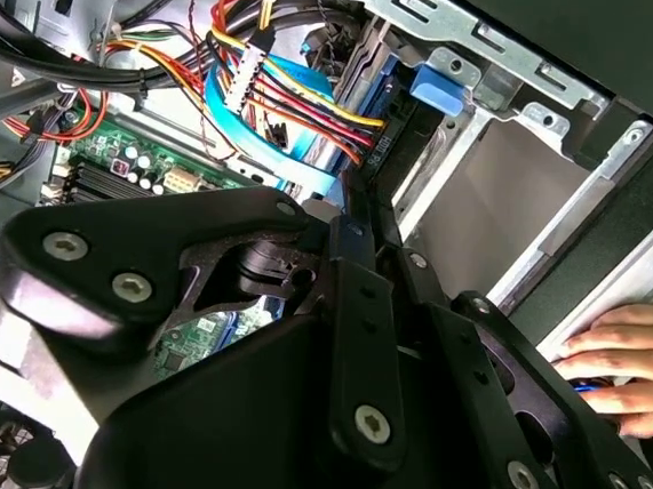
Query: Are the camera and point (x=345, y=345) separated by more than 20 cm?
Result: no
Query: Who is nearer to the camera, point (x=492, y=14) or point (x=262, y=8)?
Result: Point (x=492, y=14) sits closer.
Query: Kindly provide the distance between point (x=345, y=345) and point (x=64, y=387). Answer in cm. Roughly is fine.
Result: Roughly 4 cm.
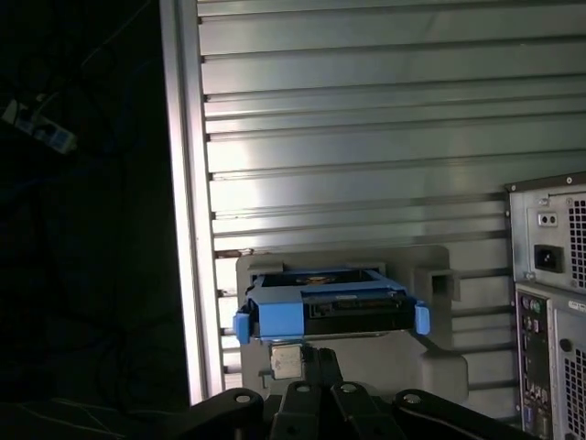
Query: Are the camera and point (x=382, y=207) separated by more than 76 cm?
Result: no
Query: Who is nearer to the camera, point (x=563, y=347) or point (x=64, y=412)?
Result: Point (x=563, y=347) sits closer.
Query: Kindly provide the distance between point (x=382, y=207) and point (x=64, y=412). Answer in cm. Roughly is fine.
Result: Roughly 136 cm.
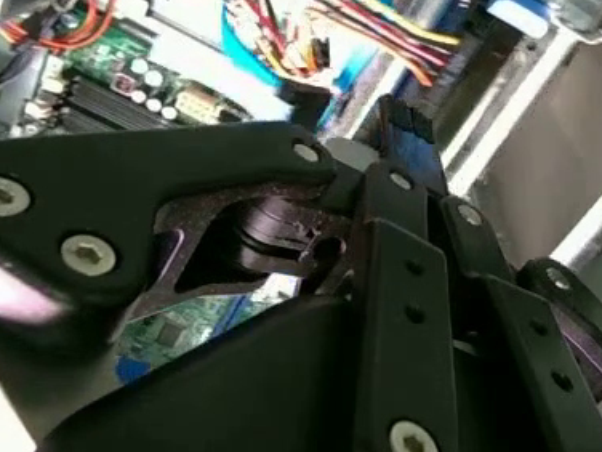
Query: Are the camera and point (x=184, y=252) separated by more than 6 cm?
Result: yes
Query: Who is nearer to the camera, point (x=117, y=40) or point (x=441, y=417)?
Result: Point (x=441, y=417) sits closer.
Query: Kindly provide the distance between point (x=231, y=181) and point (x=441, y=417). Answer in cm. Roughly is fine.
Result: Roughly 5 cm.
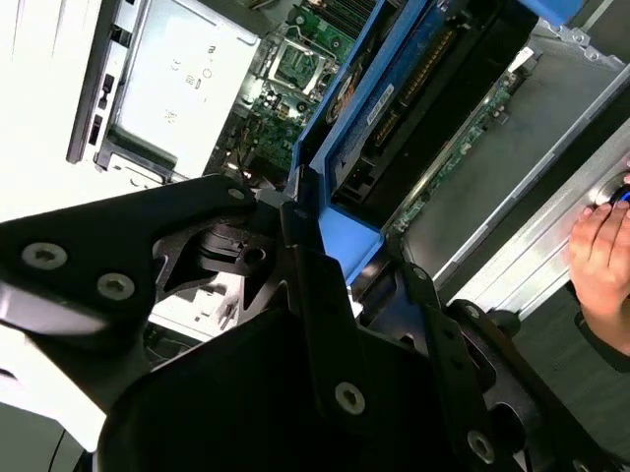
Query: Are the camera and point (x=443, y=112) separated by more than 9 cm?
Result: yes
Query: Who is nearer to the camera, point (x=235, y=268) or point (x=188, y=331)?
Result: Point (x=235, y=268) sits closer.
Query: Kindly provide the distance between point (x=188, y=331) and point (x=299, y=257). Answer in cm. Roughly is fine.
Result: Roughly 62 cm.
